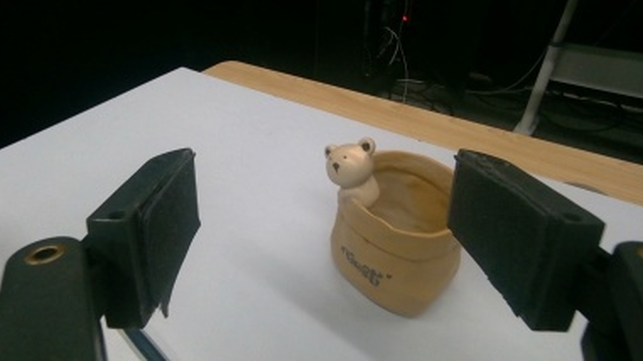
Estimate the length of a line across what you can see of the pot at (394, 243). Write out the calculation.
True size ≈ 10.2 cm
Opposite edges: (389, 150), (400, 314)
Apparent size = √((400 - 389)² + (314 - 150)²) = 164 px
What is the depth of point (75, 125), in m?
0.471
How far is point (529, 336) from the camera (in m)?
0.215
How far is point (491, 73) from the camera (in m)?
1.774
